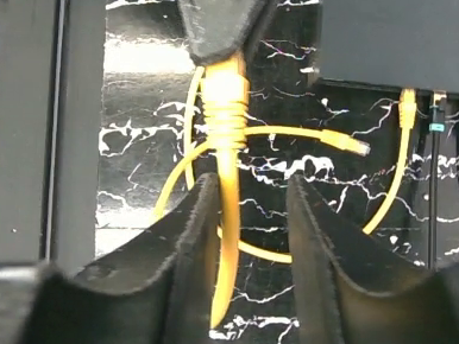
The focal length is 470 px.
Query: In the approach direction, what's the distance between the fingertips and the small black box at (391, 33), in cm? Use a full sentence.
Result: Measured along the approach axis, the fingertips are short of the small black box at (391, 33) by 24.5 centimetres.
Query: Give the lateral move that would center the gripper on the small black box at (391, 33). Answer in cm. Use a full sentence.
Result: In the left-right direction, the small black box at (391, 33) is displaced from the claw by 12.1 centimetres right.
